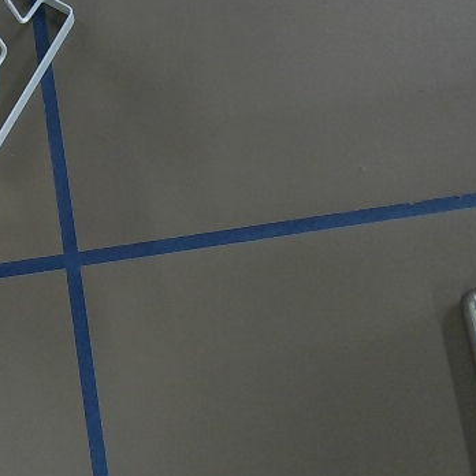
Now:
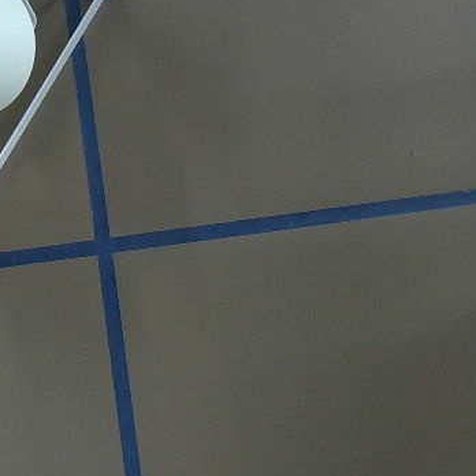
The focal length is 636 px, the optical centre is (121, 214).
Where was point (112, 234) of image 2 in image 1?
[80, 248]
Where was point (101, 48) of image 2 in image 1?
[68, 74]
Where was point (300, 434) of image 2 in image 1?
[257, 434]
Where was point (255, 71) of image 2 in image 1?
[212, 94]
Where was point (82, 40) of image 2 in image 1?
[50, 67]
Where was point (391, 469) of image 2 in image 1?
[344, 467]
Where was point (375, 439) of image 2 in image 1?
[328, 439]
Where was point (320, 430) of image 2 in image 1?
[277, 430]
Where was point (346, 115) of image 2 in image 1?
[298, 134]
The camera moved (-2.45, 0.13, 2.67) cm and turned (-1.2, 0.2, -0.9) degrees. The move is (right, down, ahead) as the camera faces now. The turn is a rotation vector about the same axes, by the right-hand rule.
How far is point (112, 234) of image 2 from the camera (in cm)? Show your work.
Match in image 1: (80, 248)
Lens distortion: small
Without the rotation = (80, 248) rotated by (1.2, -0.2, 0.9) degrees = (77, 234)
Parallax in x = 77 - 112 = -35 px
Pixels from centre = 77 - 121 = -44 px
Depth = (focal length · move right - pixels from centre · move ahead) / parallax = (636 · (-2.45) - (-44) · 2.67) / (-35) = (-1558.2 - (-117.48)) / (-35) = -1440.72 / (-35) = 41.2 cm
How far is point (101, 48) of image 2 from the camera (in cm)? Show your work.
Match in image 1: (68, 74)
Lens distortion: small
Without the rotation = (68, 74) rotated by (1.2, -0.2, 0.9) degrees = (68, 59)
Parallax in x = 68 - 101 = -33 px
Pixels from centre = 68 - 121 = -53 px
Depth = (focal length · move right - pixels from centre · move ahead) / parallax = (636 · (-2.45) - (-53) · 2.67) / (-33) = (-1558.2 - (-141.51)) / (-33) = -1416.69 / (-33) = 42.9 cm
